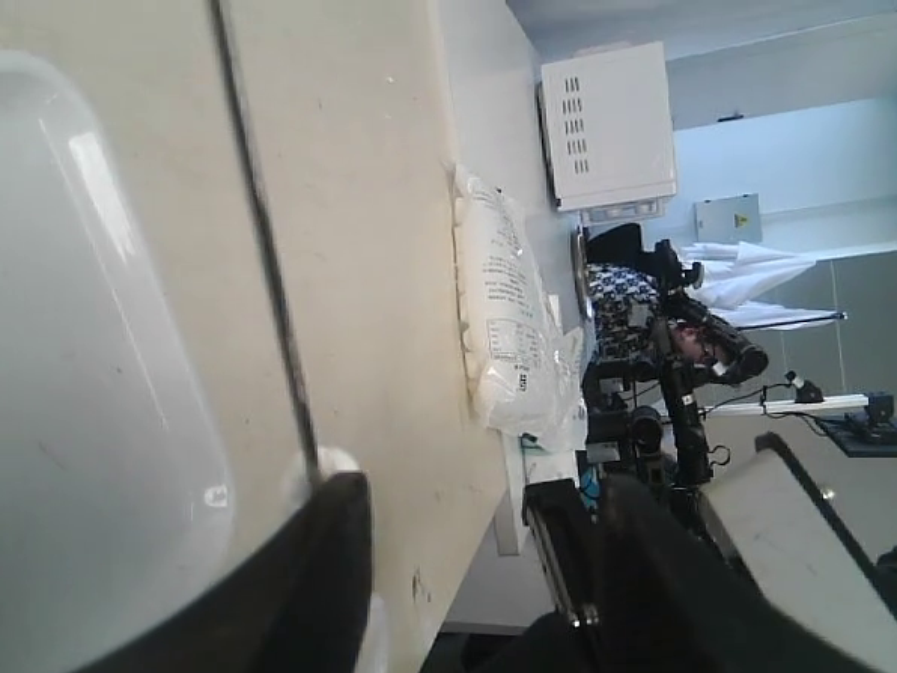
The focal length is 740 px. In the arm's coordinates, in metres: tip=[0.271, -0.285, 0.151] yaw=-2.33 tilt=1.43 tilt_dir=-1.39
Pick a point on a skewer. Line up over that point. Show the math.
Skewer: at (264, 243)
Going straight down, the gripper lands: left of the picture
Error right in the picture ≈ 0.148 m
Error up in the picture ≈ 0.203 m
Picture right, in the arm's axes = (cos(yaw), sin(yaw)) = (cos(-2.33), sin(-2.33)) = (-0.688, -0.725)
Picture up, in the arm's axes = (-sin(yaw), cos(yaw)) = (0.725, -0.688)
Move = error right * picture right + error up * picture up = 0.148 * (-0.688, -0.725) + 0.203 * (0.725, -0.688) = (0.045, -0.247) m
New position = tip + move = (0.271, -0.285) + (0.045, -0.247) = (0.316, -0.532) m
Distance to move = sqrt(0.045^2 + (-0.247)^2) = 0.251 m
Lined up already (within 0.02 m)? 0.251 >= 0.02, so no
